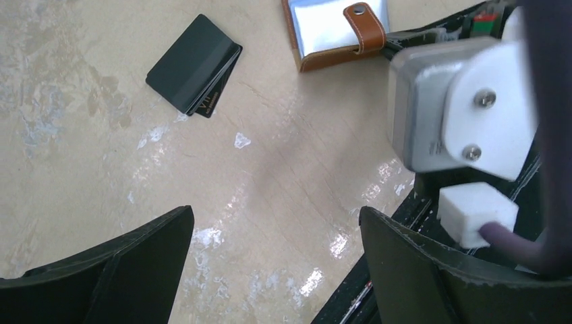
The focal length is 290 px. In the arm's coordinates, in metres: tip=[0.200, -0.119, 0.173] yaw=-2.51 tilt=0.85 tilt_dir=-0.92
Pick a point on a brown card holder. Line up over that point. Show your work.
Brown card holder: at (362, 19)
Spot straight below the gripper: (284, 188)
Gap right in the image ≈ 0.062 m
Gap up in the image ≈ 0.138 m
Image right, in the arm's axes = (cos(yaw), sin(yaw)) = (cos(-2.51), sin(-2.51)) = (-0.807, -0.590)
Image up, in the arm's axes = (-sin(yaw), cos(yaw)) = (0.590, -0.807)
Move = gap right × image right + gap up × image up = 0.062 × (-0.807, -0.590) + 0.138 × (0.590, -0.807) = (0.031, -0.148) m
New position = tip + move = (0.200, -0.119) + (0.031, -0.148) = (0.231, -0.267) m
Length of the move = √(0.031² + (-0.148)²) = 0.151 m
Lined up already (within 0.02 m)? 0.151 ≥ 0.02, so no
